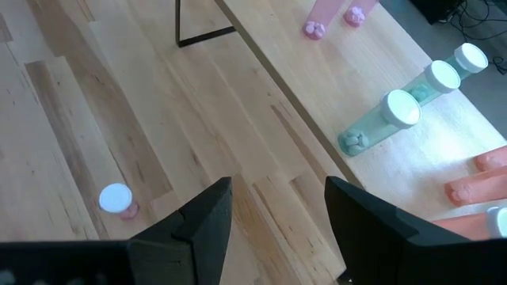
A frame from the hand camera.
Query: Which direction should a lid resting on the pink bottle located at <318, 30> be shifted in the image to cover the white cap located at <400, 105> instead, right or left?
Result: Right
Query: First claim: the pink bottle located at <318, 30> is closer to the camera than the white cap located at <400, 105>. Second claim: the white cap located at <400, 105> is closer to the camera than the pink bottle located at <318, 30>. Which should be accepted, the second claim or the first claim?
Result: The second claim
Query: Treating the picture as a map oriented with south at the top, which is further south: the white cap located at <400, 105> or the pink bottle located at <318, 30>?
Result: The pink bottle
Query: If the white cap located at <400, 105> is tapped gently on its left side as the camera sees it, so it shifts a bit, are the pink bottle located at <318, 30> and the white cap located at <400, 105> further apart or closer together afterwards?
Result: Further apart
